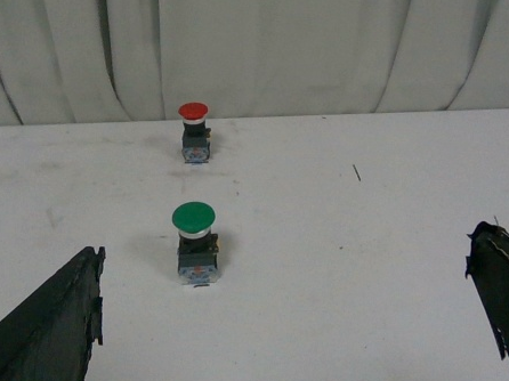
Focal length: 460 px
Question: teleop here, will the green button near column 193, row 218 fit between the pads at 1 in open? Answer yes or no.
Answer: No

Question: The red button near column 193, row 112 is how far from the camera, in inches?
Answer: 22.9 in

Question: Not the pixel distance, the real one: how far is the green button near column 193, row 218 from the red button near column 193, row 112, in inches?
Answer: 8.3 in

